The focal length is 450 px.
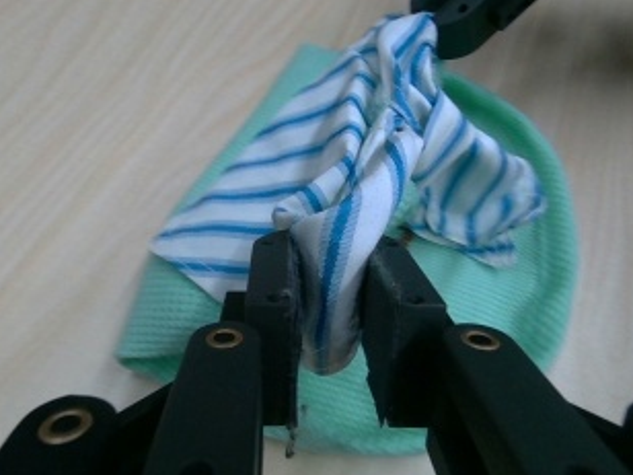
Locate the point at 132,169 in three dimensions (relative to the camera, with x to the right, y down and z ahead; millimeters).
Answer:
(-81, -30, 191)

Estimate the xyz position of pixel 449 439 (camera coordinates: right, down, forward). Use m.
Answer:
(0.020, 0.031, 0.070)

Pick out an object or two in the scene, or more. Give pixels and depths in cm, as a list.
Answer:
- green cloth (516, 293): 17.9 cm

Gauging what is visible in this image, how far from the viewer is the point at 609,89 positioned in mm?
244

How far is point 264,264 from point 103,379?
0.321ft

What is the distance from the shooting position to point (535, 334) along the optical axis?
0.560 ft

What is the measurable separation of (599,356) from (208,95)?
20.0cm

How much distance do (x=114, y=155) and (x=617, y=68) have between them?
266mm

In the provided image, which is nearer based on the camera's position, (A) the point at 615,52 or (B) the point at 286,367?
(B) the point at 286,367

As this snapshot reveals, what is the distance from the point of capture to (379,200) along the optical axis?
9.5 centimetres

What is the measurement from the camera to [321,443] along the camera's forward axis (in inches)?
5.68

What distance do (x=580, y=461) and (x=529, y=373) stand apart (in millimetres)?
16

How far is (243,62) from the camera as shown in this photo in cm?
23.1

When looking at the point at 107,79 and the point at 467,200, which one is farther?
the point at 107,79

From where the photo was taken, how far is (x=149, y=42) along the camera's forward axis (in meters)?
0.233

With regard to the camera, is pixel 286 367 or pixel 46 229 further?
pixel 46 229

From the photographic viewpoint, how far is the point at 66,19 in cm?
23.6

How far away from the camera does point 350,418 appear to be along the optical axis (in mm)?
148
